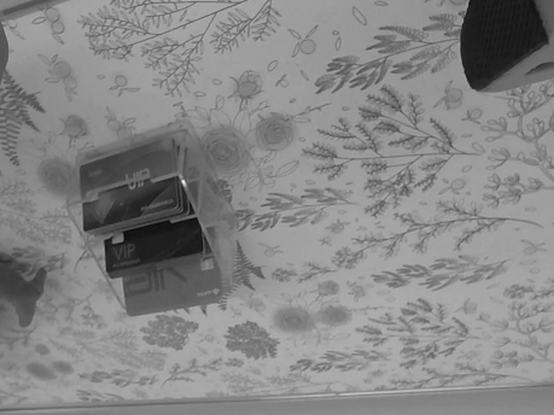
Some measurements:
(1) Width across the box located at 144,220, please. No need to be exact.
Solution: It measures about 11 cm.
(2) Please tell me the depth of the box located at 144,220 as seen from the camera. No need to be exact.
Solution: Roughly 35 cm.
